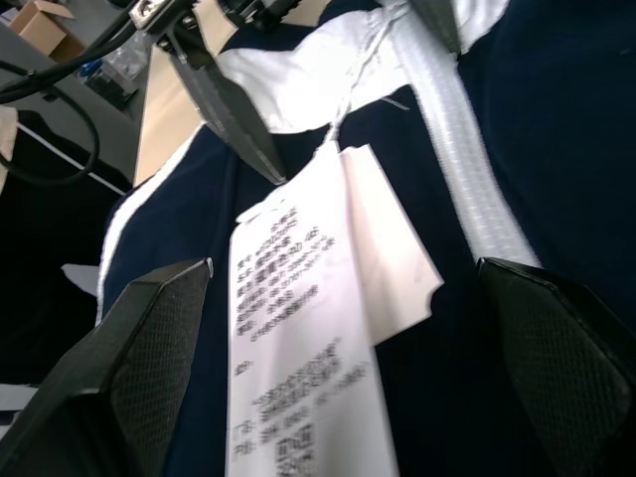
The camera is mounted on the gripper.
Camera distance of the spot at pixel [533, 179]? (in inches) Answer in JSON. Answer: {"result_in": 3.9}
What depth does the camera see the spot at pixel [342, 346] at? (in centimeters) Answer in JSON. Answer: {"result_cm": 10.1}
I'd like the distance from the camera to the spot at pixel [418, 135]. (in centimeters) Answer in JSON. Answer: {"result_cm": 12.8}
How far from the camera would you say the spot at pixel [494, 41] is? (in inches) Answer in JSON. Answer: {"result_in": 5.0}
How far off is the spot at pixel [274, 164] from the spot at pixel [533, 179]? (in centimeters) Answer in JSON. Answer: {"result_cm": 8.5}
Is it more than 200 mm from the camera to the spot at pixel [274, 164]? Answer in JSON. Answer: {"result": false}
